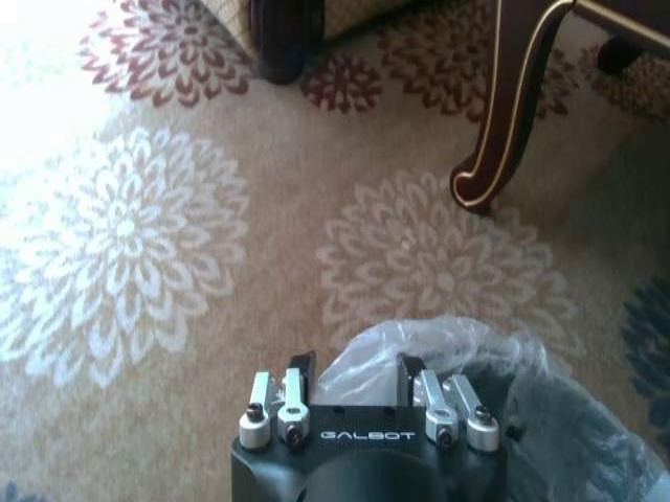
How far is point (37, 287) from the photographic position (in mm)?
614

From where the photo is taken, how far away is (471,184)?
63.7 cm

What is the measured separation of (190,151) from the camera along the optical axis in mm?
779

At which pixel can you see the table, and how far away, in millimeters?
[522, 116], 540 millimeters

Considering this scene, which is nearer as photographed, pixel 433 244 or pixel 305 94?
pixel 433 244

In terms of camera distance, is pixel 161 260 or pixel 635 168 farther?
pixel 635 168

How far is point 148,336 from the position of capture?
572 millimetres

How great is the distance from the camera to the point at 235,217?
687mm

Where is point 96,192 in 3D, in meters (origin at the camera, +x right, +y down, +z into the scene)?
(-0.510, -0.096, 0.718)

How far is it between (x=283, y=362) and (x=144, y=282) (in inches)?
11.39

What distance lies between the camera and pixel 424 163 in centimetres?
79.0

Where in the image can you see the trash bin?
(585, 419)

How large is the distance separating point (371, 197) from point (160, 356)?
1.500ft

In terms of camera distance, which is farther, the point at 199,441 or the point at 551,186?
the point at 551,186

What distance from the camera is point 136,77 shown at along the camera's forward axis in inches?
35.55

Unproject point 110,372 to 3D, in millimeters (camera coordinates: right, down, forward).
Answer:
(-366, 145, 545)

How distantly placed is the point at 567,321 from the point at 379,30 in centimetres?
80.4

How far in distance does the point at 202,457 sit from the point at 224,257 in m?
0.267

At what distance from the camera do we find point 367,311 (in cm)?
59.0
